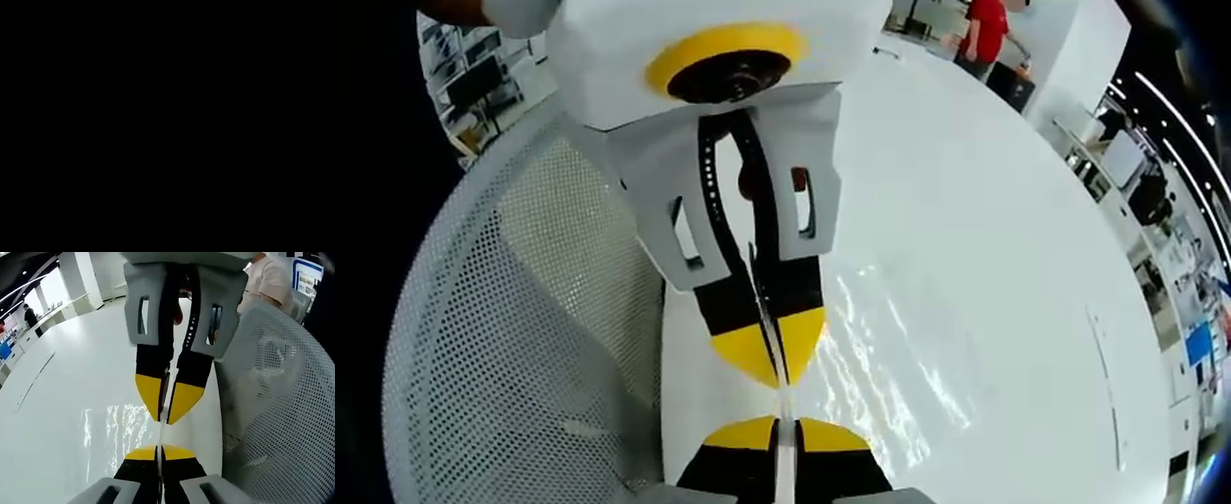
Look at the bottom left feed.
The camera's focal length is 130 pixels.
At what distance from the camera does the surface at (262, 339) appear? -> around 160 mm
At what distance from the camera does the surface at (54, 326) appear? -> around 765 mm
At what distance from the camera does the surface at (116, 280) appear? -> around 3601 mm
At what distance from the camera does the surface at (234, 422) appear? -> around 180 mm
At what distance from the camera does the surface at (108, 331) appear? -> around 425 mm
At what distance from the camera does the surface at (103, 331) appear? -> around 439 mm
